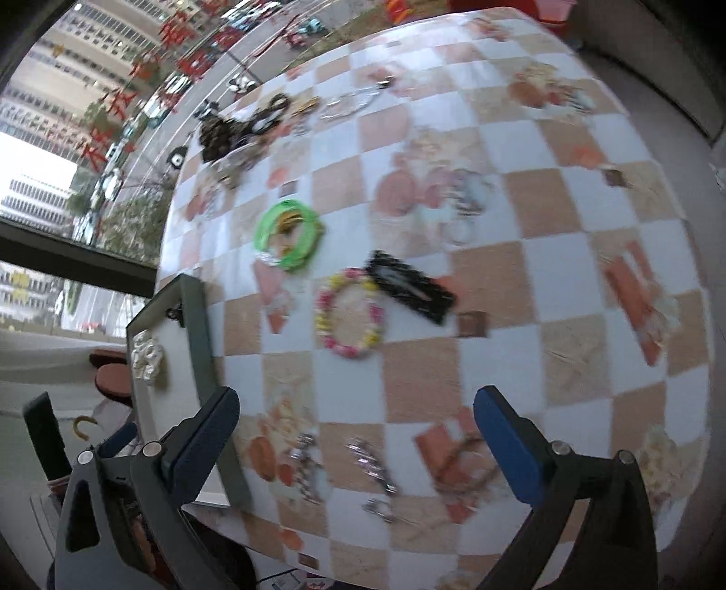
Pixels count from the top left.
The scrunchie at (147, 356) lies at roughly 33.3 cm from the camera.
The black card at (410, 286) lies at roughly 21.8 cm from the camera.
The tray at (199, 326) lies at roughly 30.8 cm from the camera.
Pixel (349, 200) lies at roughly 26.5 cm from the camera.
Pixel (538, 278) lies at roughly 18.2 cm from the camera.
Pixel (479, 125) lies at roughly 21.8 cm from the camera.
